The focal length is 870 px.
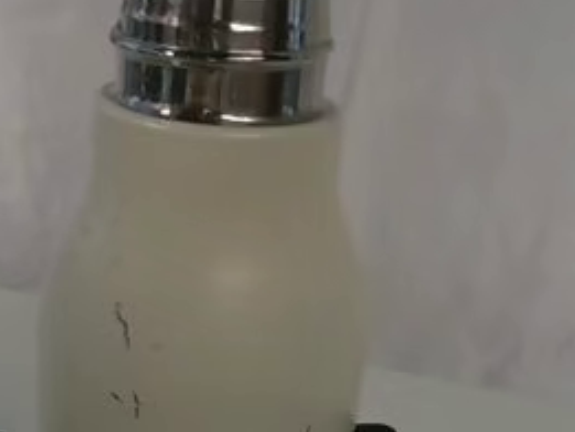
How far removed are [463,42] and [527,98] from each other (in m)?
0.045

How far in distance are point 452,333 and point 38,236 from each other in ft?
0.888

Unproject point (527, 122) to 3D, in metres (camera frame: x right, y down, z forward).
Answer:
(0.127, -0.051, 0.492)

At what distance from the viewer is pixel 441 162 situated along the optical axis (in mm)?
505

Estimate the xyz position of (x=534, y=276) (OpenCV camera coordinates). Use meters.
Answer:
(0.136, 0.033, 0.518)

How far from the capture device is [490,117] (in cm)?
49.3

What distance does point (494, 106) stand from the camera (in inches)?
19.34

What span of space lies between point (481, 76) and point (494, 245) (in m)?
0.097

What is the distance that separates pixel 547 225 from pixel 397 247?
0.082 meters

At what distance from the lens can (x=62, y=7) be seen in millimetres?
516

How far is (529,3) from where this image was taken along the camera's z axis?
1.549 feet

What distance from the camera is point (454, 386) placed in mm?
474

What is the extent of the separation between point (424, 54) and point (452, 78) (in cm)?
2.0

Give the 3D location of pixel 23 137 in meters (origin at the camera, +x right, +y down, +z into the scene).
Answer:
(-0.173, -0.051, 0.550)

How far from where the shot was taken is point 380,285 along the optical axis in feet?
1.751

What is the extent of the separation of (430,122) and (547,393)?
0.176m

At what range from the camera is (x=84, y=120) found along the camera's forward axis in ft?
1.760

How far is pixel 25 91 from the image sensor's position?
0.539 m
